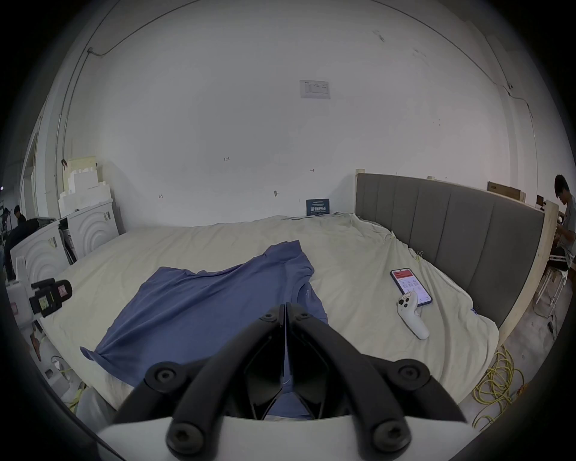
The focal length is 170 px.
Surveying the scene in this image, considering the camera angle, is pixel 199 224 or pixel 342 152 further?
pixel 199 224

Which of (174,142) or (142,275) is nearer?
(142,275)

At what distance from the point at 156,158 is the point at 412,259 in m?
1.777

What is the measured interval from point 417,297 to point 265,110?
1.313m

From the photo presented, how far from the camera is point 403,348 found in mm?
245

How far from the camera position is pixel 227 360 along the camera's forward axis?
0.050 meters

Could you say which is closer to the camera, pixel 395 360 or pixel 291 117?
pixel 395 360

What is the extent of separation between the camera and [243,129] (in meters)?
1.047

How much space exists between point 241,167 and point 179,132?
0.622 m

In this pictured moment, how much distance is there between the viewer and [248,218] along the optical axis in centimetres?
126.1

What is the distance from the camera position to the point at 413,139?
1082 millimetres

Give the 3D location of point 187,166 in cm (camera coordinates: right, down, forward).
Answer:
(-77.0, -49.5, 110.4)

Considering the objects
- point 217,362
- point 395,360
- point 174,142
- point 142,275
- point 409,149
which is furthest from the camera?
point 409,149

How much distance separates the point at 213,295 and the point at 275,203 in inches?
34.98

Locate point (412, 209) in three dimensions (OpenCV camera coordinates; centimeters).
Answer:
(48.4, -8.6, 54.8)

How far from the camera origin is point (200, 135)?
3.395ft

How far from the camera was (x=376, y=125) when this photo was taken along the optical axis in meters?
1.054

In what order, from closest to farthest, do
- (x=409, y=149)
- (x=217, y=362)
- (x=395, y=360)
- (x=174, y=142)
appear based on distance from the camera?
(x=217, y=362) → (x=395, y=360) → (x=174, y=142) → (x=409, y=149)

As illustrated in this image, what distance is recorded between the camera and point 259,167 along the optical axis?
45.11 inches

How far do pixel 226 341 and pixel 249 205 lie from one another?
102.8 cm

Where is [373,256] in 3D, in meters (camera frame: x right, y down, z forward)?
(0.310, 0.094, 0.571)

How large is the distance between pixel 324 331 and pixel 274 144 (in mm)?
1223

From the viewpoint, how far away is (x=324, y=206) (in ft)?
4.132
